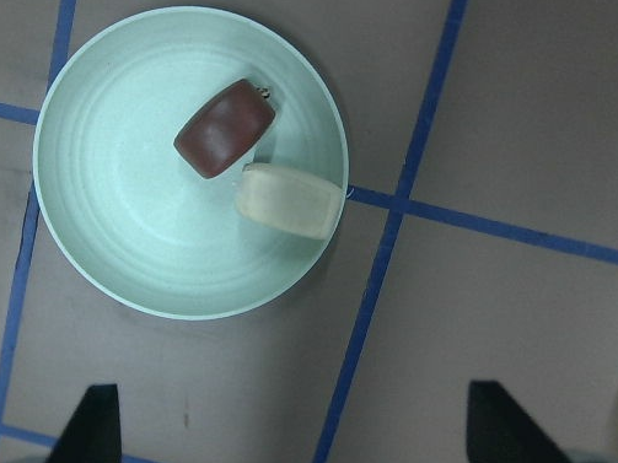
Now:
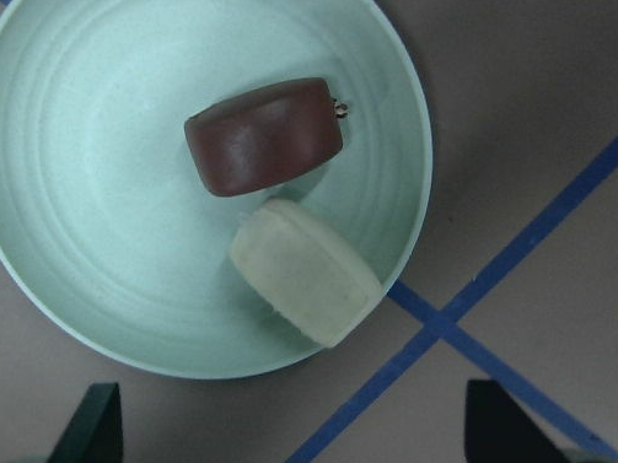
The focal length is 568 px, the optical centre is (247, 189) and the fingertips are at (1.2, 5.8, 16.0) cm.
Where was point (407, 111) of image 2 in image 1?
[303, 74]
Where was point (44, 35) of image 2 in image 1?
[65, 130]
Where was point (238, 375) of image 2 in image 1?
[281, 292]
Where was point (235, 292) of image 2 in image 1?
[256, 244]
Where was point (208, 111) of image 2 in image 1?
[183, 128]
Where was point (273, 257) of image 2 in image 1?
[263, 197]
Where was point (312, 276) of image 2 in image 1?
[291, 197]
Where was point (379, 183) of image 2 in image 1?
[311, 128]
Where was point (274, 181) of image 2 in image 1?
[242, 150]
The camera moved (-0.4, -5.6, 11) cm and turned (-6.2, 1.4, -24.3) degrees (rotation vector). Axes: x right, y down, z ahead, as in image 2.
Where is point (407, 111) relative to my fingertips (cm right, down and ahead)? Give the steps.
In image 1: (303, 74)
Lens distortion: small
Corrected for the turn = (303, 74) rotated by (6.2, -1.4, 24.3) degrees = (347, 42)
Shift in y = 42 − 111 = -69 px
Pixels from centre = 42 − 189 = -147 px
Depth = (focal length × move down − pixels from centre × move ahead) / shift = (568 × (-5.6) − (-147) × 11) / (-69) = (-3180.8 − (-1617)) / (-69) = -1563.8 / (-69) = 22.7 cm
Right of the camera = (x − centre x) × depth / focal length = (407 − 247) × 22.7 / 568 = 6.4 cm
Down from the camera = (y − centre y) × depth / focal length = (111 − 189) × 22.7 / 568 = -3.1 cm
Offset = (right, down, depth) − fingertips = (6.4, -3.1, 22.7) − (1.2, 5.8, 16.0) = (5.2, -8.9, 6.7) cm
Is that point where the fingertips would close? no
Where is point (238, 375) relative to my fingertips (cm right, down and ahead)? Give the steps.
In image 1: (281, 292)
Lens distortion: small
Corrected for the turn = (281, 292) rotated by (6.2, -1.4, 24.3) degrees = (235, 233)
Shift in y = 233 − 375 = -142 px
Pixels from centre = 233 − 189 = 44 px
Depth = (focal length × move down − pixels from centre × move ahead) / shift = (568 × (-5.6) − 44 × 11) / (-142) = (-3180.8 − 484) / (-142) = -3664.8 / (-142) = 25.8 cm
Right of the camera = (x − centre x) × depth / focal length = (238 − 247) × 25.8 / 568 = -0.4 cm
Down from the camera = (y − centre y) × depth / focal length = (375 − 189) × 25.8 / 568 = 8.4 cm
Offset = (right, down, depth) − fingertips = (-0.4, 8.4, 25.8) − (1.2, 5.8, 16.0) = (-1.6, 2.6, 9.8) cm
Is that point where the fingertips would close? no
